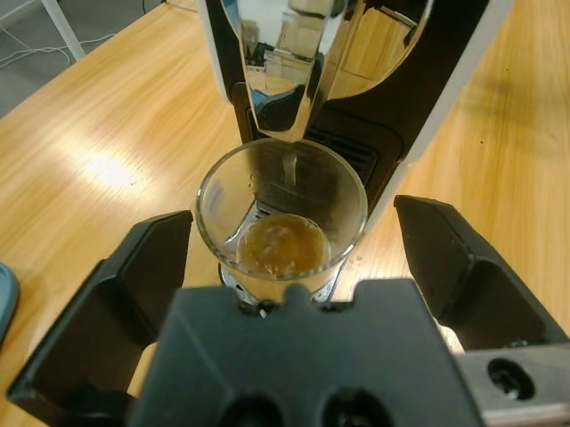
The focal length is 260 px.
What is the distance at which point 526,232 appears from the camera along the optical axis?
9.15 inches

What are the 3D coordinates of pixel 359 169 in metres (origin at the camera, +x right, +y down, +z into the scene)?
(0.034, -0.031, 0.133)

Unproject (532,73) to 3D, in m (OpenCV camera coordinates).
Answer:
(0.326, -0.213, 0.345)

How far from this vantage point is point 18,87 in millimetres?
1461

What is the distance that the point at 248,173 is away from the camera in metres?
0.135

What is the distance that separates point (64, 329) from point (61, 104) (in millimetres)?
362

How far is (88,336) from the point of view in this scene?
65 millimetres

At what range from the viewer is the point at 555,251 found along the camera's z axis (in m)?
0.224

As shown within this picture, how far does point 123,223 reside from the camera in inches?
9.00

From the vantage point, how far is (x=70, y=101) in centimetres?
30.0

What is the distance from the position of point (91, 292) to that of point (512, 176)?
13.43 inches

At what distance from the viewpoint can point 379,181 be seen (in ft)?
0.441

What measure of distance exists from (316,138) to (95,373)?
0.117 metres

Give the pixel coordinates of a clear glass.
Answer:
[280, 214]

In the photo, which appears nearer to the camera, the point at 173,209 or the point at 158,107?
the point at 173,209

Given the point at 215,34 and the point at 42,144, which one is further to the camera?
the point at 42,144

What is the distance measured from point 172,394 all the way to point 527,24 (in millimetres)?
659
